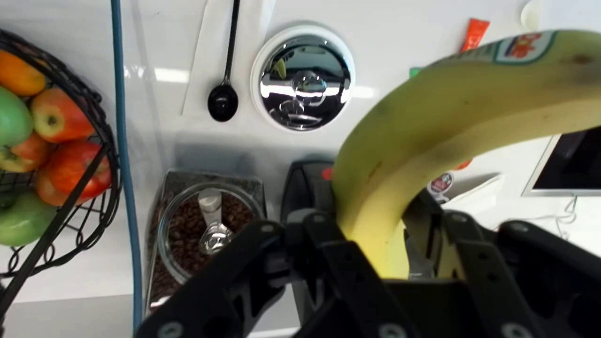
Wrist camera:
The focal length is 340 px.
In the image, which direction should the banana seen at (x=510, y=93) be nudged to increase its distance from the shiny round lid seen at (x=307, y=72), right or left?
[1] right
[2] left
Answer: 1
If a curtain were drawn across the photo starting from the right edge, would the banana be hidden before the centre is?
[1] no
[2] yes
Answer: 2
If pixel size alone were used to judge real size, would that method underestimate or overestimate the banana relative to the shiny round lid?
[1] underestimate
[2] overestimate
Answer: 2
